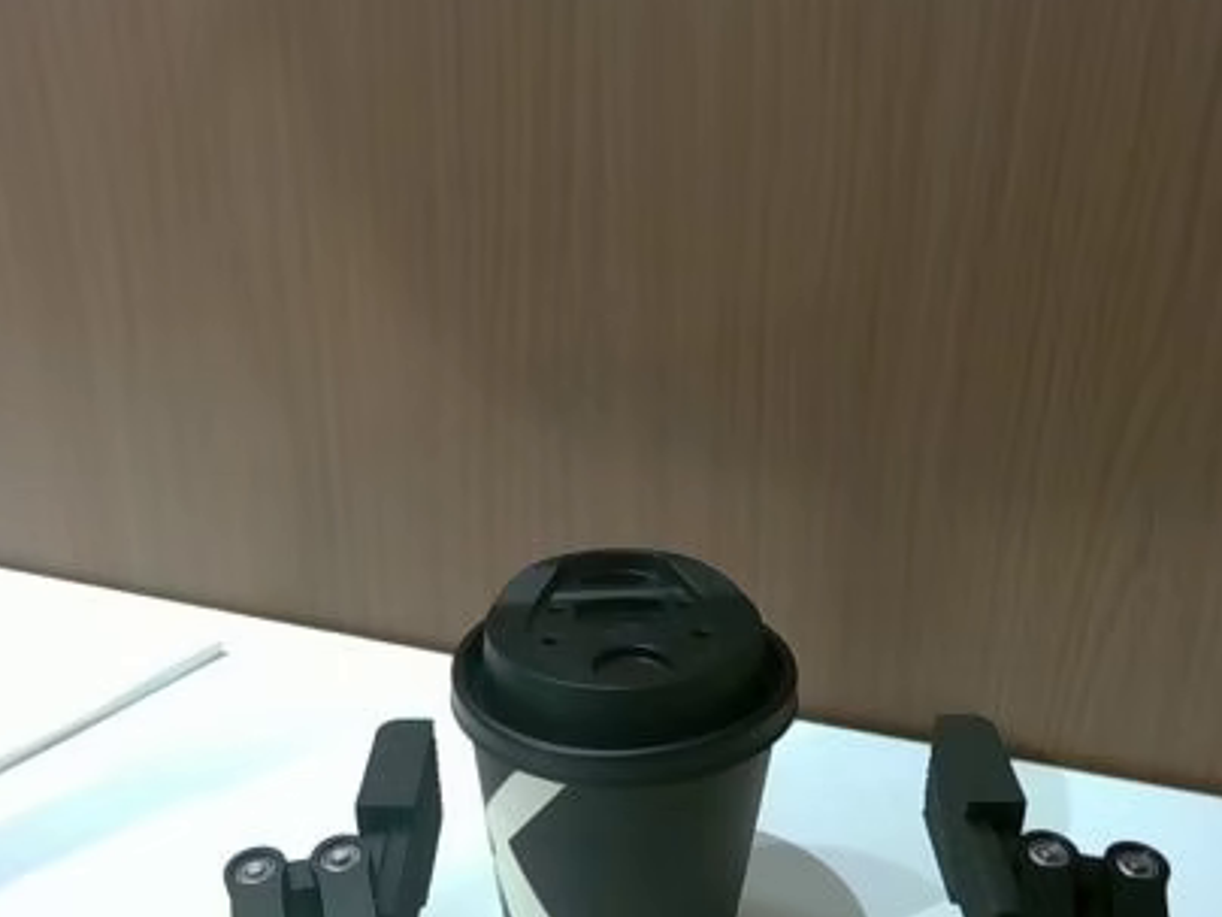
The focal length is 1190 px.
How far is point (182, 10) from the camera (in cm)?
43.7
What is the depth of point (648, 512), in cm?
45.3
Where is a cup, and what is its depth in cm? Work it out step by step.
Pixel: (621, 685)
Opposite edges: (483, 791), (768, 753)
Apparent size = sqrt((768 - 483)**2 + (791 - 753)**2) = 288 px
Physical size ~ 7.1 cm
Distance from the camera = focal length * physical size / apparent size = 1190 * 7.1 / 288 = 29.3 cm
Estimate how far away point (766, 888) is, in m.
0.373
